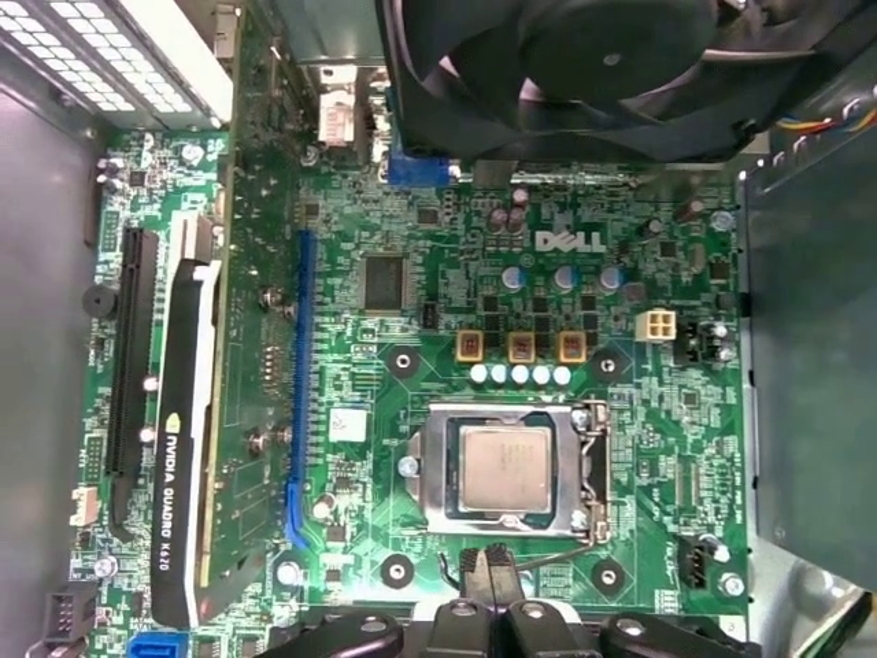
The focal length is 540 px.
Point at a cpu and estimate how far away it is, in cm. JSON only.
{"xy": [506, 469], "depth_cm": 19.0}
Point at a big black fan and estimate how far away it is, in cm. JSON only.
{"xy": [617, 69], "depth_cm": 11.3}
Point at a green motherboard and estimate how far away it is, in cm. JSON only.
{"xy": [410, 357], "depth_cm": 20.1}
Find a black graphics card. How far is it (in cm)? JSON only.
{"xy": [185, 437], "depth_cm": 12.9}
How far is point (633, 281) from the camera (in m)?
0.20
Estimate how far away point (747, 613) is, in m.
0.19
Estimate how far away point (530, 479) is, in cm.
19.0
